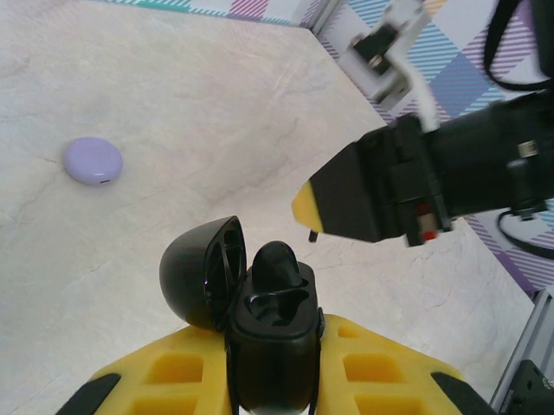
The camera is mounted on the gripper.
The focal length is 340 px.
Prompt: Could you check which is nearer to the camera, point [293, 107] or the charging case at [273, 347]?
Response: The charging case at [273, 347].

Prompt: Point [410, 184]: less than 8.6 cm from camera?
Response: No.

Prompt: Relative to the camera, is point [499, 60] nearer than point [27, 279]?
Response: No.

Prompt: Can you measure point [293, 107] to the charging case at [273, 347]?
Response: 52.9 cm.

